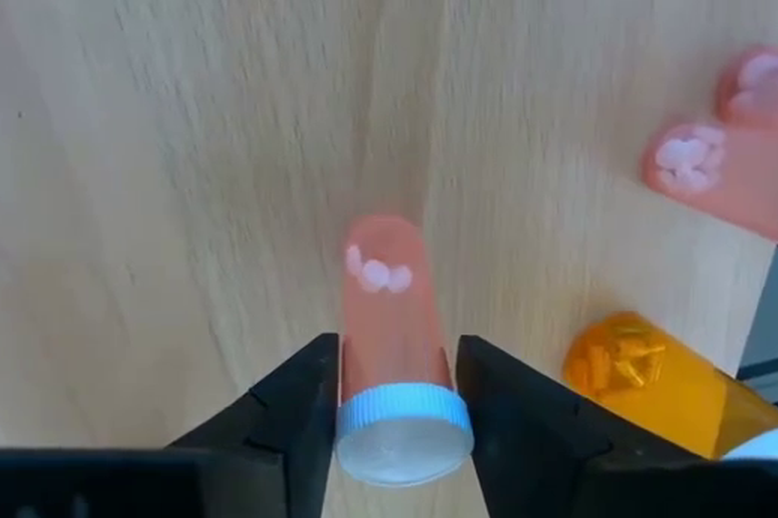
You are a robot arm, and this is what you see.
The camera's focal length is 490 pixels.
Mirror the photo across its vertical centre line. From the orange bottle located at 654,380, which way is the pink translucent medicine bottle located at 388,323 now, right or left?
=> Right
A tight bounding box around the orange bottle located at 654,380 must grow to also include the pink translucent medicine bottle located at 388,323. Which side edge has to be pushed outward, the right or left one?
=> Left
